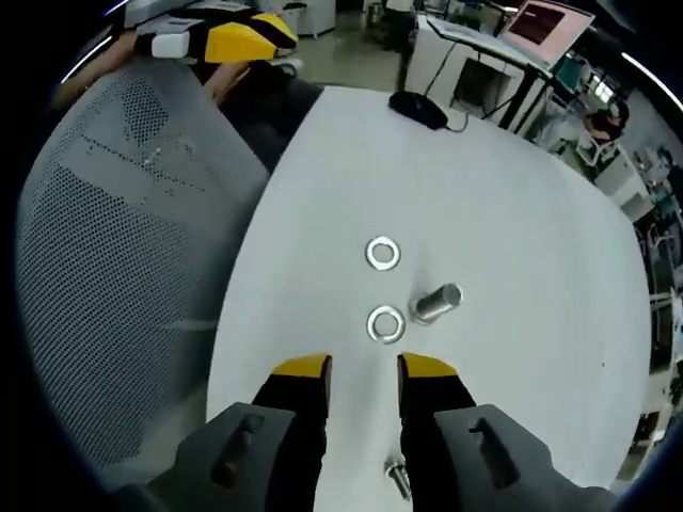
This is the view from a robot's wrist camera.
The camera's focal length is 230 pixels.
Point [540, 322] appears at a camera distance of 208mm.
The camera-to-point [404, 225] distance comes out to 247mm.
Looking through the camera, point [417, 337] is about 201mm away.
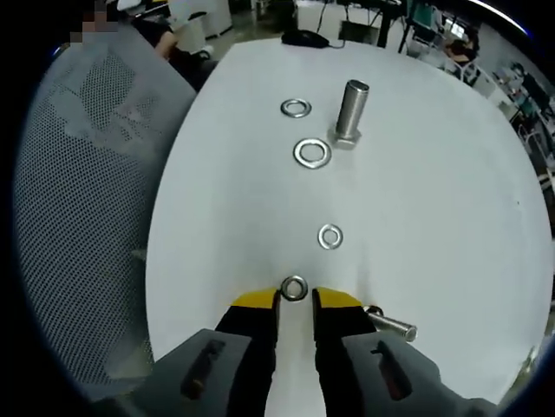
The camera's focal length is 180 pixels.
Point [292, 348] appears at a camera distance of 108mm.
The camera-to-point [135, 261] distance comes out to 149mm.
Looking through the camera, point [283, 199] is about 152mm away.
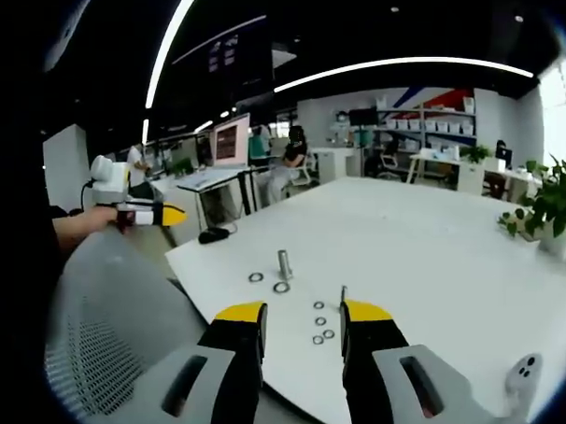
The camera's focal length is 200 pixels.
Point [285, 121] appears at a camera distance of 5638mm.
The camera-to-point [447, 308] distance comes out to 230mm.
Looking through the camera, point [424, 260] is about 374mm away.
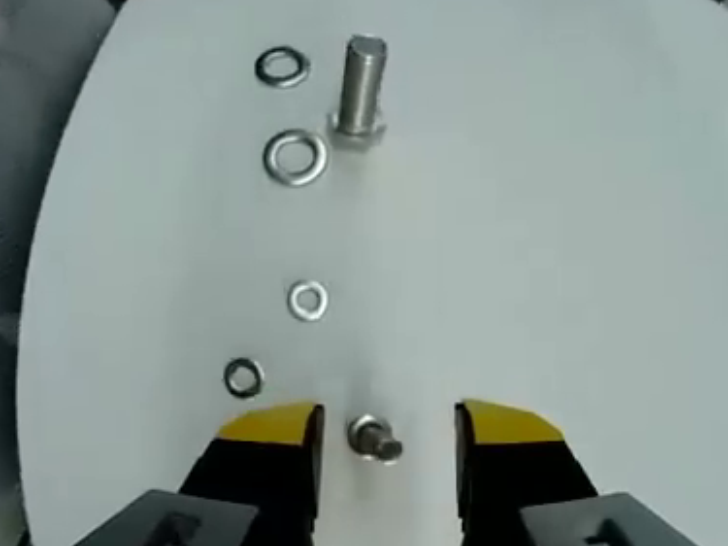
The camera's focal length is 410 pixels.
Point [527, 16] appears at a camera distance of 290mm.
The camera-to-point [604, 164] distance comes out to 248mm.
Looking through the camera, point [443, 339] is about 202mm away.
